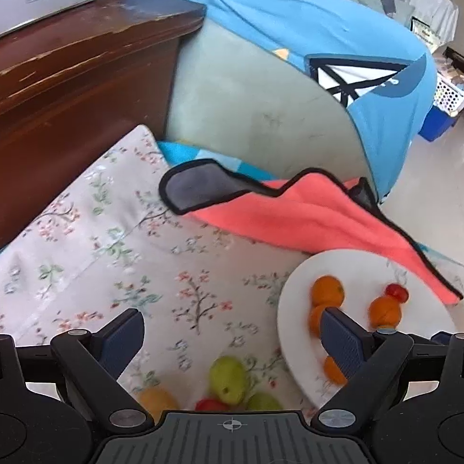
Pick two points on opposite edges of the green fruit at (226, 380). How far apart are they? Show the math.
Physical size ≈ 2.7 cm
Edges: (209, 380), (248, 380)
Apparent size = 248 − 209 = 39 px
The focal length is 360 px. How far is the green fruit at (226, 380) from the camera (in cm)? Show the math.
Depth = focal length × physical size ÷ apparent size = 360 × 2.7 ÷ 39 = 24.9 cm
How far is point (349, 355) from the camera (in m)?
0.112
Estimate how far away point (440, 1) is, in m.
1.704
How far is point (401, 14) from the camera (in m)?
1.447
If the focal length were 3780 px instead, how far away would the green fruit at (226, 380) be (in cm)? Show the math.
Depth = focal length × physical size ÷ apparent size = 3780 × 2.7 ÷ 39 = 261.7 cm
